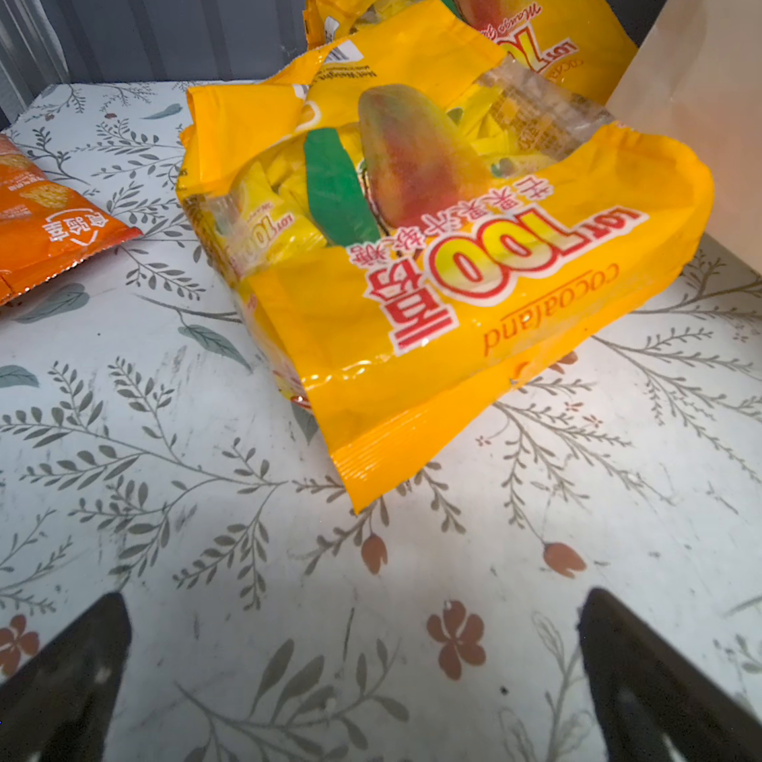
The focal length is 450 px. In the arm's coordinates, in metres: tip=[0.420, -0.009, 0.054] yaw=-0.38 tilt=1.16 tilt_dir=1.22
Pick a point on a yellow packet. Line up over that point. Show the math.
Yellow packet: at (489, 219)
Going straight down, the gripper lands at: (359, 655)
Error right in the image ~ 0.042 m
Error up in the image ~ 0.093 m
Image right, in the arm's axes = (cos(yaw), sin(yaw)) = (cos(-0.38), sin(-0.38)) = (0.929, -0.371)
Image up, in the arm's axes = (-sin(yaw), cos(yaw)) = (0.371, 0.929)
Move = error right * image right + error up * image up = 0.042 * (0.929, -0.371) + 0.093 * (0.371, 0.929) = (0.074, 0.071) m
New position = tip + move = (0.420, -0.009) + (0.074, 0.071) = (0.494, 0.062) m
Length of the move = sqrt(0.074**2 + 0.071**2) = 0.103 m
Lined up before the move (within 0.02 m)? 0.103 >= 0.02, so no
